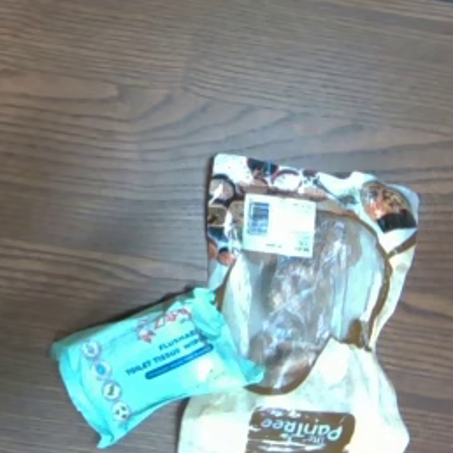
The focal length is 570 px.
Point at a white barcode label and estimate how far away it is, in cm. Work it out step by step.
Pixel: (280, 227)
Endpoints: (246, 221), (312, 229)
Size in pixels = √((312 − 246)² + (229 − 221)²) = 66 px
Physical size ≈ 4.6 cm
Distance = focal length × physical size / size in pixels = 570 × 4.6 / 66 = 39.7 cm
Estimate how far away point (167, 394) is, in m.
0.37
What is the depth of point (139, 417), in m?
0.38
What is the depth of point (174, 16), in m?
0.43
